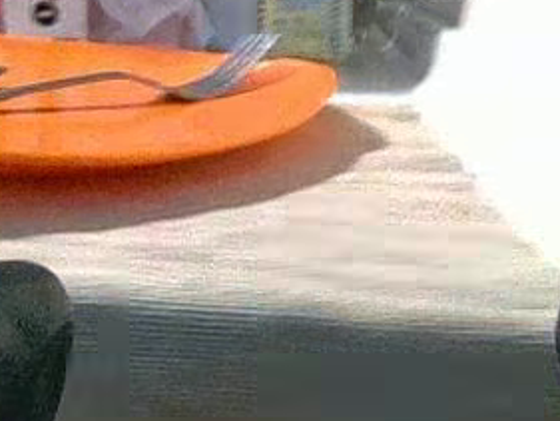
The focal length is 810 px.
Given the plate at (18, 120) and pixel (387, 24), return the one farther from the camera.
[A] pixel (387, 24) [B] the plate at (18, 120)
A
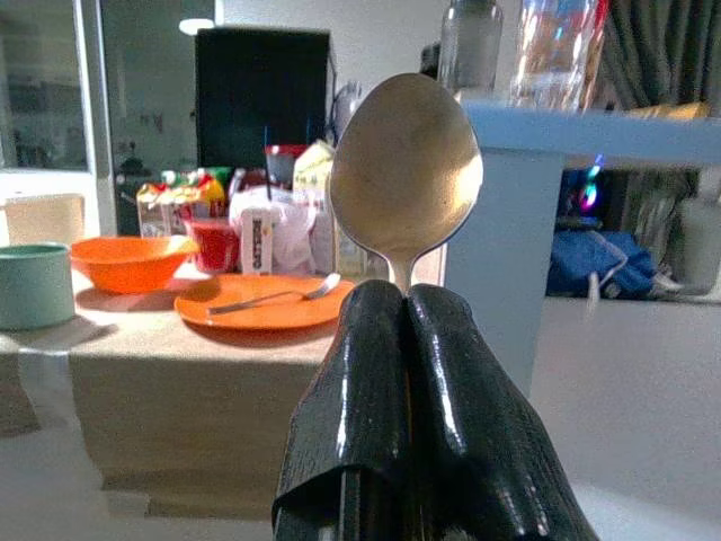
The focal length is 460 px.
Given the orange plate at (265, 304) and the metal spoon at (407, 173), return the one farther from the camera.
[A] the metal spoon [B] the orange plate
B
